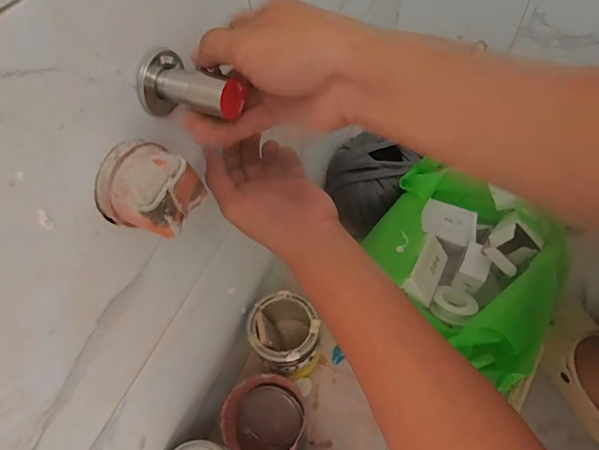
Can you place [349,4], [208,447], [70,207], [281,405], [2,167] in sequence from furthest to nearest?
[349,4]
[281,405]
[208,447]
[70,207]
[2,167]

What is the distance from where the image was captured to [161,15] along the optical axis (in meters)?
0.277

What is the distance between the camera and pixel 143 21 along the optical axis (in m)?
0.267

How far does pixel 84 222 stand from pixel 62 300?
55mm

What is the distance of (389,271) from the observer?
1.833ft

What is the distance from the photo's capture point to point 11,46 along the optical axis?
0.648 ft

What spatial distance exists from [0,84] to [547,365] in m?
0.747

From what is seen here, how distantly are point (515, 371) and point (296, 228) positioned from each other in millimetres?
372

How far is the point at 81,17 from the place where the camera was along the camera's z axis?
0.735 ft

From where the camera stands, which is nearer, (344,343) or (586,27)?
(344,343)

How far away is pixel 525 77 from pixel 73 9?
24.9 centimetres

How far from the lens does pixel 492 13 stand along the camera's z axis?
0.850 metres

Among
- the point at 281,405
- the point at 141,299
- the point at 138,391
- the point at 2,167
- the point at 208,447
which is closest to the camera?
the point at 2,167

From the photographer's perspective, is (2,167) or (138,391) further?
(138,391)

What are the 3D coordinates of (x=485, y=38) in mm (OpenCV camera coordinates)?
(412, -412, 888)

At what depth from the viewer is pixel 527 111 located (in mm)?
217

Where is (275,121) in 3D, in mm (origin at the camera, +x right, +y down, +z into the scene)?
(-17, -76, 292)

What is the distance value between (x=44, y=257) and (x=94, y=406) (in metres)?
0.170

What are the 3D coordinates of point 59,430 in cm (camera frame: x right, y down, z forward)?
(-18.7, 16.0, 31.3)

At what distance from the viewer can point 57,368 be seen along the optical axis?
0.288 m

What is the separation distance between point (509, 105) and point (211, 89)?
18.3 cm

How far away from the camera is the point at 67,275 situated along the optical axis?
269 millimetres

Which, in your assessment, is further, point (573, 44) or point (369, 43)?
point (573, 44)
